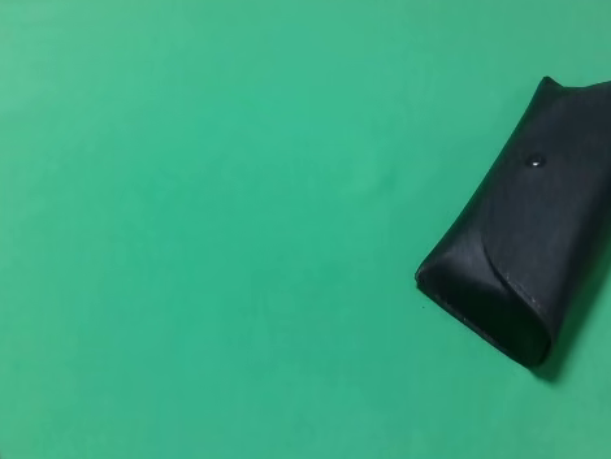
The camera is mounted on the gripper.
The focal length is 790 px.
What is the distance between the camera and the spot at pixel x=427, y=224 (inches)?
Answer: about 16.8 inches
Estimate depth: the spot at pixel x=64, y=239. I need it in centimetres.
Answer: about 40.6 centimetres
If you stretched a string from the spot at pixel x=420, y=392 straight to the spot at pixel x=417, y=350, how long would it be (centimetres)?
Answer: about 2.2 centimetres
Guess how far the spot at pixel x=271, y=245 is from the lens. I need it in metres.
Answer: about 0.412 metres
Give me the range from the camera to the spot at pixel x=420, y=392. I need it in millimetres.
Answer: about 367 millimetres
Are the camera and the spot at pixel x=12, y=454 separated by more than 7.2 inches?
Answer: yes
